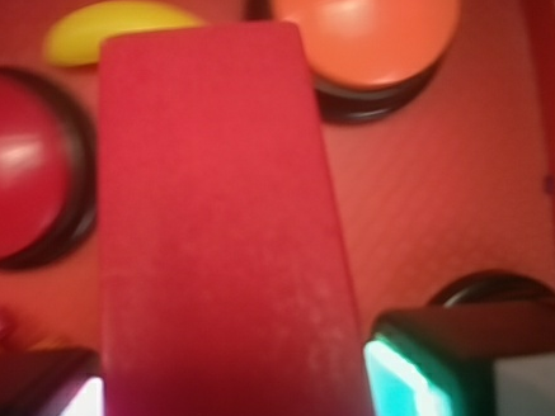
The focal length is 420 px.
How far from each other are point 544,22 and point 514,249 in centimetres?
10.4

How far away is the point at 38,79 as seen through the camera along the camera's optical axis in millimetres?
150

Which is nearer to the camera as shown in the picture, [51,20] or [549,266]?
[51,20]

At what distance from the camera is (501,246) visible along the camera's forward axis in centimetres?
20.2

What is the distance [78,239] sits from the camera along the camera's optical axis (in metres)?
0.167

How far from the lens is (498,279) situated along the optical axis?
0.188 metres

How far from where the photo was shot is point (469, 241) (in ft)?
0.653

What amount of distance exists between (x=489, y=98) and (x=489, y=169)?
0.032 m

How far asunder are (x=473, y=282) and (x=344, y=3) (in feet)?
0.421

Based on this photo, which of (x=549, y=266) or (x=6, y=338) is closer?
(x=6, y=338)

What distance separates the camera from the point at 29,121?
141 mm

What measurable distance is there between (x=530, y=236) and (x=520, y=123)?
0.176ft

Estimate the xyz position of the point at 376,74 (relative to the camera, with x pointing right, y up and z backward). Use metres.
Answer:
(0.036, 0.048, -0.155)

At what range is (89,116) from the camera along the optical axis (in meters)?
0.165

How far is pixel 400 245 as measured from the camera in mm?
194

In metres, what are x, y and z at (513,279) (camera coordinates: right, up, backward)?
(0.104, -0.031, -0.188)

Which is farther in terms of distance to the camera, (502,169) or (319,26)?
(502,169)

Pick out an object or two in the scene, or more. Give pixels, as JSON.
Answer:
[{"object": "dark red block", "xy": [234, 284]}]
